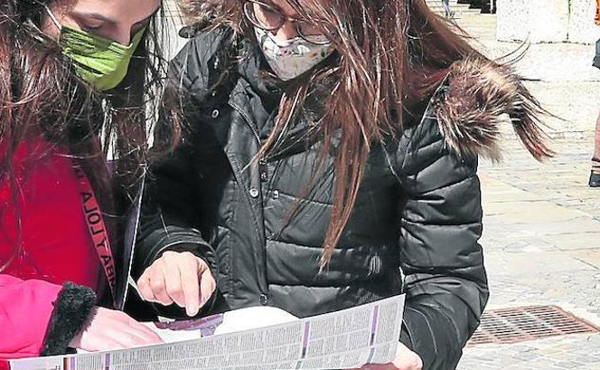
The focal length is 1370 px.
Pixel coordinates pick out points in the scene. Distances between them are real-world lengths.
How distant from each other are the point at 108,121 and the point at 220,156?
1.09 feet

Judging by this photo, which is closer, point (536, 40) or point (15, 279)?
point (15, 279)

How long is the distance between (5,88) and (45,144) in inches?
5.1

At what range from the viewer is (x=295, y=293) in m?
2.56

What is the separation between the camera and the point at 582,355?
245 inches

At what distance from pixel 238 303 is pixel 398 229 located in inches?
13.0

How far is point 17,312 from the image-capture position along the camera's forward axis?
77.9 inches

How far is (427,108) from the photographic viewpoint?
2.48 metres

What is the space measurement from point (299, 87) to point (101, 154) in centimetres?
43

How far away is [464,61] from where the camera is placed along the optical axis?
8.44 ft

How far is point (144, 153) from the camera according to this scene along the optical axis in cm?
241

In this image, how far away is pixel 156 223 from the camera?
8.45 ft

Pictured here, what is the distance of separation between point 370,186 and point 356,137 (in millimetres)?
121

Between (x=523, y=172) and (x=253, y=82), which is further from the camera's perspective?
(x=523, y=172)

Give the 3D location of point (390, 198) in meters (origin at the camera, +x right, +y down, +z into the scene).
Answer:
(0.17, 0.02, 2.53)

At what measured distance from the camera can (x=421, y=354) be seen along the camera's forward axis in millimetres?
2301

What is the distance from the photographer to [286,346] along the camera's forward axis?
2019mm

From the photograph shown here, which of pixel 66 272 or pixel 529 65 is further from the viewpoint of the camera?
pixel 529 65

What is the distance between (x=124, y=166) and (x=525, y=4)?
43.3 ft

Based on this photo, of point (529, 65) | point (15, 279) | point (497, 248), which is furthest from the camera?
point (529, 65)

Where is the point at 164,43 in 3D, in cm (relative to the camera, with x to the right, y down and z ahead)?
(-26, -27, 259)

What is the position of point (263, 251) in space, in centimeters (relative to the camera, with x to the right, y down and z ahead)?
(-7, 12, 257)

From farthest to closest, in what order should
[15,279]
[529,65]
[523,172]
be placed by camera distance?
1. [529,65]
2. [523,172]
3. [15,279]
